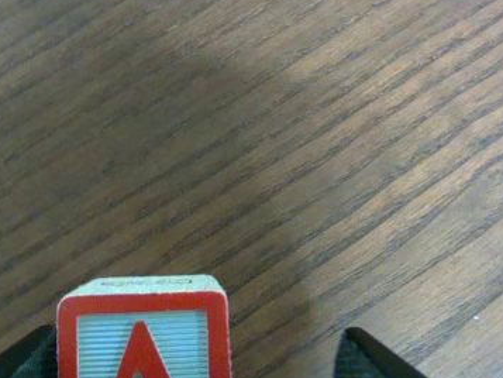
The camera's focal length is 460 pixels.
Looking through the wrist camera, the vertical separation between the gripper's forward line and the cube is 13 mm up.
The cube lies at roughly 80 mm from the camera.
